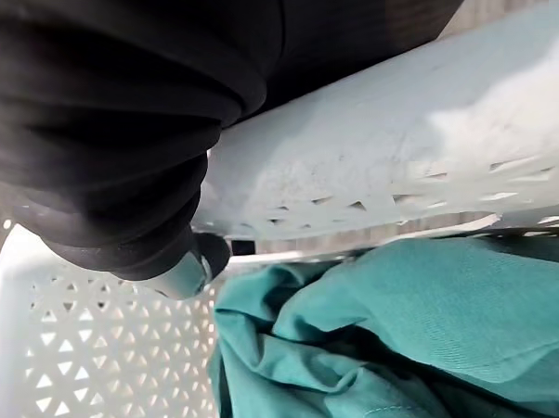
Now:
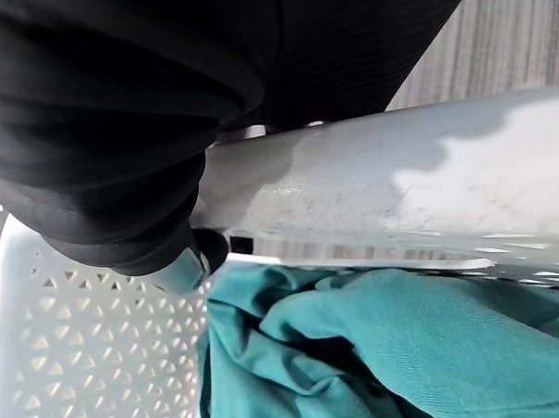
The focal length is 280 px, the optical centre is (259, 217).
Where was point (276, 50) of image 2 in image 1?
on the gripper
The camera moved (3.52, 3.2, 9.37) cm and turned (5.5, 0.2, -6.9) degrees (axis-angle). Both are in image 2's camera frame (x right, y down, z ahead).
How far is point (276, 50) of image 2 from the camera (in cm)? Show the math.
Match in image 1: it moves with the camera, so can't triangulate
Estimated depth ≈ 5.5 cm
